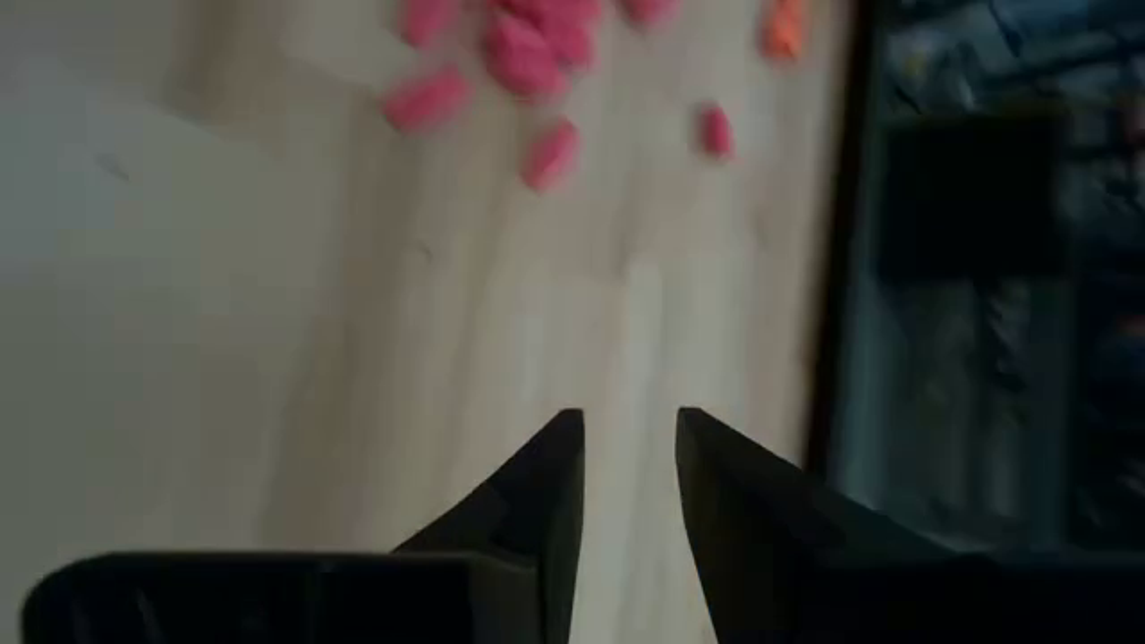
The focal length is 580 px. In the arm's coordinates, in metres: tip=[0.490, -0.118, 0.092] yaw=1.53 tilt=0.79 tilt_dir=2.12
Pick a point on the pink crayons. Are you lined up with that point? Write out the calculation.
Pink crayons: pixel (519, 65)
Where the gripper would land if lowered vertically: (416, 393)
Error right in the picture ≈ 0.029 m
Error up in the picture ≈ 0.110 m
Picture right, in the arm's axes = (cos(yaw), sin(yaw)) = (cos(1.53), sin(1.53)) = (0.041, 0.999)
Picture up, in the arm's axes = (-sin(yaw), cos(yaw)) = (-0.999, 0.041)
Move = error right × picture right + error up × picture up = 0.029 × (0.041, 0.999) + 0.110 × (-0.999, 0.041) = (-0.109, 0.033) m
Goal = tip + move = (0.490, -0.118) + (-0.109, 0.033) = (0.381, -0.085) m
Distance to move = √((-0.109)² + 0.033²) = 0.114 m
Lined up (within 0.02 m)? 0.114 ≥ 0.02, so no
